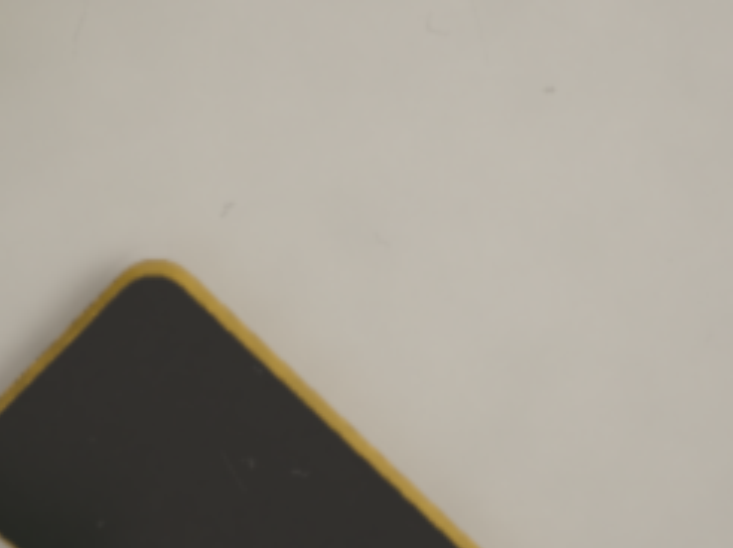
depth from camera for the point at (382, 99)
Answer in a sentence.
The point at (382, 99) sits about 18.6 cm away.

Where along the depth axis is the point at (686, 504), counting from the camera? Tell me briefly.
21.8 cm, roughly.

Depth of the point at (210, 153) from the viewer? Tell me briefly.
About 18.3 cm from the camera.

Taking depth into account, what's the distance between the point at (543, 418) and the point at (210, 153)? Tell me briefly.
Best guess: 9.6 cm.

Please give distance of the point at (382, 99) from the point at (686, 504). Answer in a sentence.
The distance is about 12.0 cm.

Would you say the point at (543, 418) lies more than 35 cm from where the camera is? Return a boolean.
False

